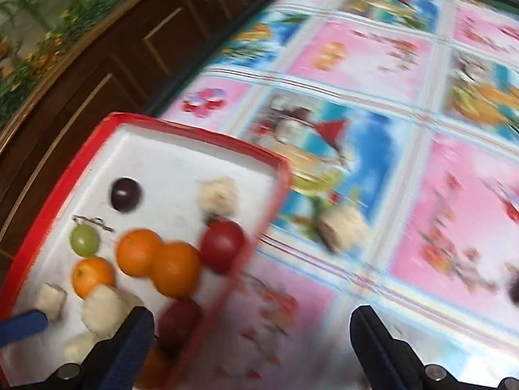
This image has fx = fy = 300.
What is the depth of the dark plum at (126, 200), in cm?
23.3
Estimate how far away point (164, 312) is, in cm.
16.7
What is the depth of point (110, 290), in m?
0.18
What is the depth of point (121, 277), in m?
0.21
